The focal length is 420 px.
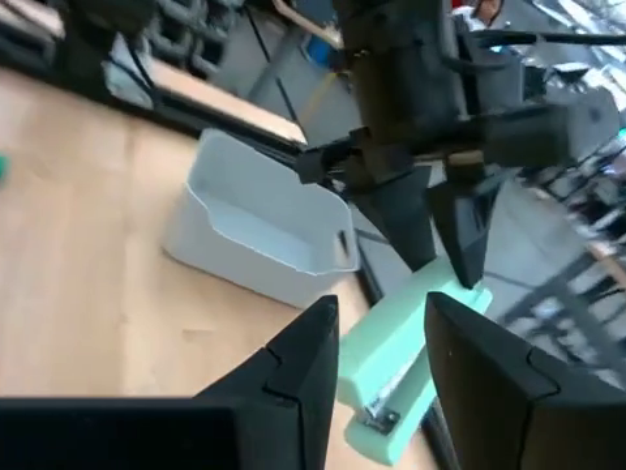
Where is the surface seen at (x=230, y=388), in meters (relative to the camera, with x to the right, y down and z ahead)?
(-0.012, 0.022, 0.061)

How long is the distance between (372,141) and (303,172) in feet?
0.223

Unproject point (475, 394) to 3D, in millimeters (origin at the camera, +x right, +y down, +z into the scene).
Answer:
(29, 29, 74)

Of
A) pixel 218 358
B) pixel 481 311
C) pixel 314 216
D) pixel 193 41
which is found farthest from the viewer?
pixel 193 41

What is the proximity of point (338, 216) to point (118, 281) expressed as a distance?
260 mm

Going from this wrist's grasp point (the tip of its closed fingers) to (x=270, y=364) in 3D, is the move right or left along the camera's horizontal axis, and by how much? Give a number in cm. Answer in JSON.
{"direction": "left", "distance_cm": 2.4}

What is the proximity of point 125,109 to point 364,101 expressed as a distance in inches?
16.55

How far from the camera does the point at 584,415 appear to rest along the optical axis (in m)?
0.045

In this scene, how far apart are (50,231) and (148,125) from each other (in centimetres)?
22.9

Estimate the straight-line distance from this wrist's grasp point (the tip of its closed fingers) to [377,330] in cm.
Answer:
10.7

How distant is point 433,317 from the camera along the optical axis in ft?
0.311

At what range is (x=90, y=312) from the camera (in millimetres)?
337

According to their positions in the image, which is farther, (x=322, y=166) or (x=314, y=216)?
(x=314, y=216)

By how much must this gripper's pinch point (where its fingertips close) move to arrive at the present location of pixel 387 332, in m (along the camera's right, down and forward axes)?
(0.020, 0.029, 0.098)

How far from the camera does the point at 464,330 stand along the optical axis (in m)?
0.080

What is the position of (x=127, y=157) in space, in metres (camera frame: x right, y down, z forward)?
(-0.208, -0.087, 0.488)

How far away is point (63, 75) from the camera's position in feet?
1.624

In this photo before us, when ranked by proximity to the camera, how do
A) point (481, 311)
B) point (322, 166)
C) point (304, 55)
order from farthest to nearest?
point (304, 55) → point (322, 166) → point (481, 311)

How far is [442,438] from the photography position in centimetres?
43.4

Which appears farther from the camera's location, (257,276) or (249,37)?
(249,37)

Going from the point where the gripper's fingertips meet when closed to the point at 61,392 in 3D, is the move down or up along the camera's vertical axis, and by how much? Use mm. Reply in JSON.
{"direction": "down", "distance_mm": 84}

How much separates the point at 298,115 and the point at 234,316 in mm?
2980

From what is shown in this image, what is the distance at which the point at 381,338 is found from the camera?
0.204m

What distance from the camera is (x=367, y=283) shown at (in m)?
0.570

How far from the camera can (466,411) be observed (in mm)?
78

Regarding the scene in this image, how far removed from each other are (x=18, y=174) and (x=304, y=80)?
3678mm

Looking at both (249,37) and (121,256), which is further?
(249,37)
